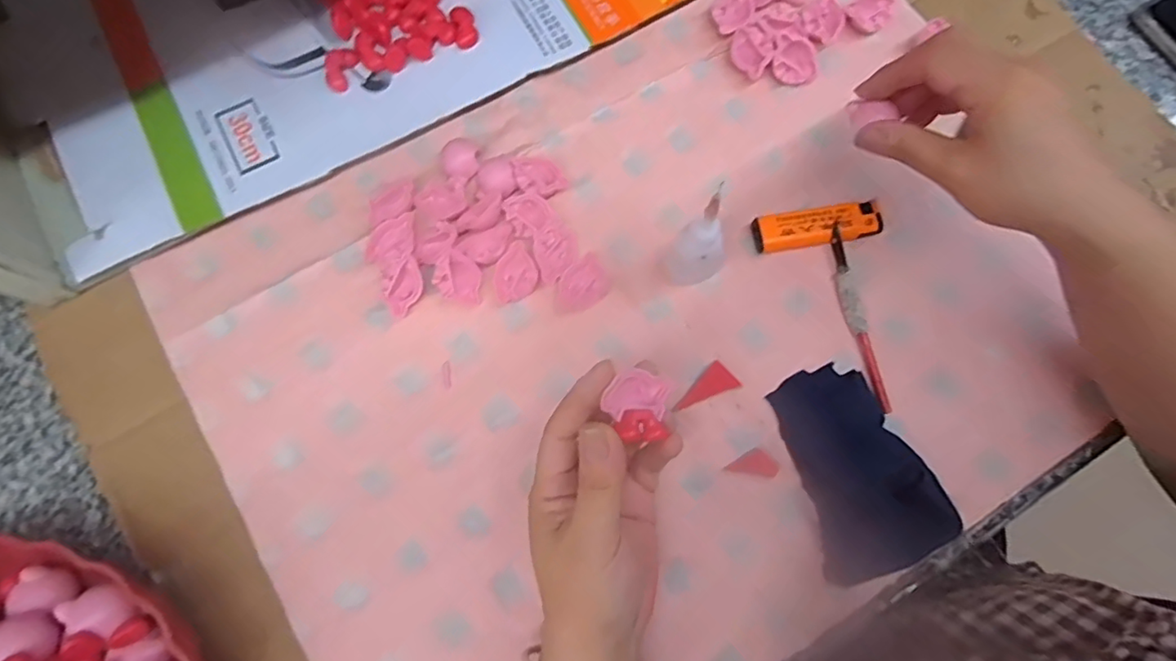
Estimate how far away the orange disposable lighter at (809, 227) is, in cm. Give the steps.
Edges: (753, 237), (881, 216)
True size ≈ 8.4 cm
Size in pixels = sqrt((881 - 753)^2 + (237 - 216)^2) = 130 px
Focal length ≈ 570 px
Depth = focal length * true size / size in pixels = 570 * 8.4 / 130 = 36.8 cm
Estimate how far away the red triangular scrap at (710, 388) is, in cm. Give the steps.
Edges: (672, 409), (740, 383)
True size ≈ 4.4 cm
Size in pixels = sqrt((740 - 672)^2 + (409 - 383)^2) = 73 px
Depth = focal length * true size / size in pixels = 570 * 4.4 / 73 = 34.4 cm
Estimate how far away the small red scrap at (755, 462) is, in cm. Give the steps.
Edges: (726, 465), (777, 473)
True size ≈ 3.1 cm
Size in pixels = sqrt((777 - 726)^2 + (473 - 465)^2) = 52 px
Depth = focal length * true size / size in pixels = 570 * 3.1 / 52 = 34.0 cm
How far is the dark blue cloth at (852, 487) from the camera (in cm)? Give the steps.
Edges: (828, 363), (897, 571)
True size ≈ 13.0 cm
Size in pixels = sqrt((897 - 828)^2 + (571 - 363)^2) = 219 px
Depth = focal length * true size / size in pixels = 570 * 13.0 / 219 = 33.8 cm
